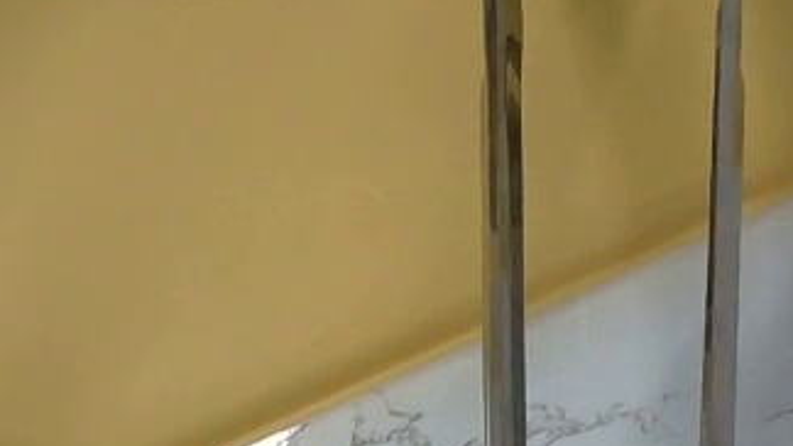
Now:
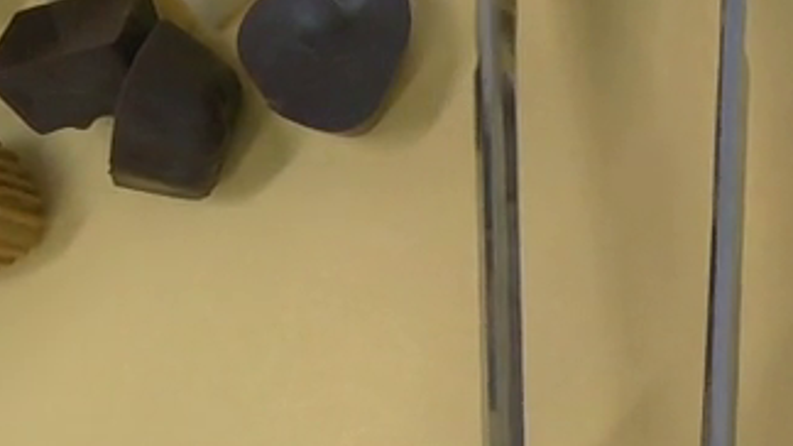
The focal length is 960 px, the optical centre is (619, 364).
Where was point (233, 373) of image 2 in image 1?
[226, 29]
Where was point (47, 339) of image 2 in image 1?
[48, 24]
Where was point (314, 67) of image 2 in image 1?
out of view
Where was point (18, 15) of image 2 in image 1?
out of view
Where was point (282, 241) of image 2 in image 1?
out of view
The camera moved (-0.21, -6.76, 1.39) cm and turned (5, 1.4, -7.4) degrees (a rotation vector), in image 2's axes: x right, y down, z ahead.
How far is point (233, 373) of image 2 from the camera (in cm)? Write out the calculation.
In image 1: (226, 29)
Lens distortion: small
Without the rotation = (226, 29) rotated by (-5, -1.4, 7.4) degrees = (250, 70)
Disparity in y = 70 − 373 = -303 px
Pixels from centre = 70 − 364 = -294 px
Depth = (focal length × move down − pixels from centre × move ahead) ÷ disparity = (960 × (-6.76) − (-294) × 1.39) ÷ (-303) = (-6489.6 − (-408.66)) ÷ (-303) = -6080.94 ÷ (-303) = 20.1 cm
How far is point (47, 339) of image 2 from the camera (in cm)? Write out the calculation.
In image 1: (48, 24)
Lens distortion: too large to triangulate
Depth ≈ 19.9 cm
